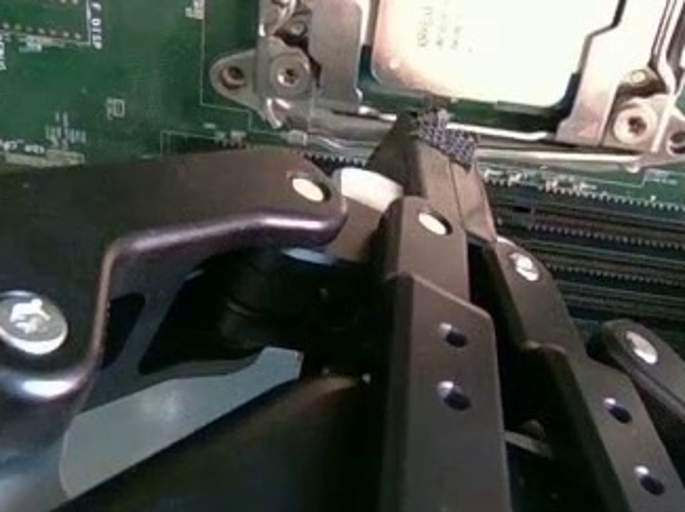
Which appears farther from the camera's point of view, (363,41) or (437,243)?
(363,41)

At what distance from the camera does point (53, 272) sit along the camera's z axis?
79 mm

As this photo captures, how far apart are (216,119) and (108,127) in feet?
0.081

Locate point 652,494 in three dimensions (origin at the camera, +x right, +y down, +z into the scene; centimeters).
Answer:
(3.1, 2.4, 8.3)

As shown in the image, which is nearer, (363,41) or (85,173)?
(85,173)

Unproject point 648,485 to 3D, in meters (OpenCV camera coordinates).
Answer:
(0.031, 0.024, 0.086)

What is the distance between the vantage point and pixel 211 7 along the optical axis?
0.541 ft

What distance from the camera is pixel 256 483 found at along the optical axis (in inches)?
2.89

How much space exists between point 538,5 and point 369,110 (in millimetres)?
39

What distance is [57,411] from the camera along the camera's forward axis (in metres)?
0.071

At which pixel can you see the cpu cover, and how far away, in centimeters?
(654, 49), 15.6 centimeters

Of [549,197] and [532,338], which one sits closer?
[532,338]

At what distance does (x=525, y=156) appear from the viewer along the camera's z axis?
0.570ft

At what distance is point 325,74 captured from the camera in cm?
16.3

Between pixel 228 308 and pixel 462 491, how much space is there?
0.047m

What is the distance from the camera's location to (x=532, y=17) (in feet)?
0.498

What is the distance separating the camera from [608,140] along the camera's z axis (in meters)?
0.167

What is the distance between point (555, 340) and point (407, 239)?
2.3cm
